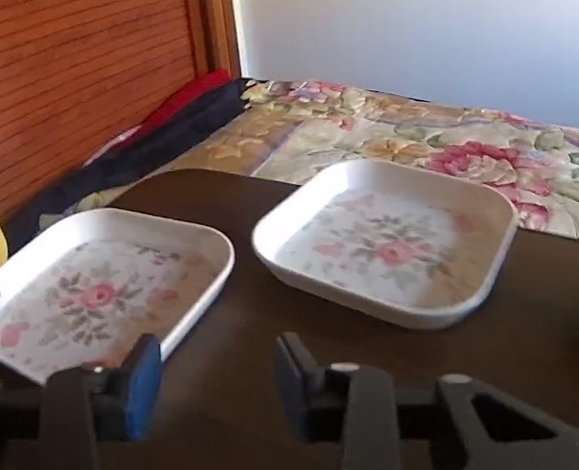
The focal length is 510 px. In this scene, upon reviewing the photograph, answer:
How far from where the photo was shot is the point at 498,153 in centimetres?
106.5

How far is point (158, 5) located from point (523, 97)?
1.453 m

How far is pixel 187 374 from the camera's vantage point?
255 millimetres

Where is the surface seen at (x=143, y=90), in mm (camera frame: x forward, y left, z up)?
(1098, 326, 330)

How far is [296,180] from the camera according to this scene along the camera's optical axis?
3.188 ft

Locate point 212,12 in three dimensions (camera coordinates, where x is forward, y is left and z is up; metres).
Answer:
(1.207, 0.185, 0.565)

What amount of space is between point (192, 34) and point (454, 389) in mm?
1264

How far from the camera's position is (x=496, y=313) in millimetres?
276

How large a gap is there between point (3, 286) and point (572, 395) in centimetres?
34.8

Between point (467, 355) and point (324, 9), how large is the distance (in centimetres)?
204.1

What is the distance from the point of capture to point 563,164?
1.019 m

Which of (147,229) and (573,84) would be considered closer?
(147,229)

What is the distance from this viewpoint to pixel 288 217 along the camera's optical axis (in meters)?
0.350

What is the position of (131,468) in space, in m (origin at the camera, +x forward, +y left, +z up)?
(0.206, 0.068, -0.106)

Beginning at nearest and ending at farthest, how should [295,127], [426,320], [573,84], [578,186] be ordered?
1. [426,320]
2. [578,186]
3. [295,127]
4. [573,84]

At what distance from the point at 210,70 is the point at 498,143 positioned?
741mm

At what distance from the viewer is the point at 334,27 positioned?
2044mm

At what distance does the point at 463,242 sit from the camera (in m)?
0.331

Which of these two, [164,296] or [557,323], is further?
[164,296]

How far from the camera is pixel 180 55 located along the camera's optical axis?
3.903ft

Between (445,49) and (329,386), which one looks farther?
(445,49)

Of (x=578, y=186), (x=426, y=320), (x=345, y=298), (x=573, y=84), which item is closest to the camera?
(x=426, y=320)
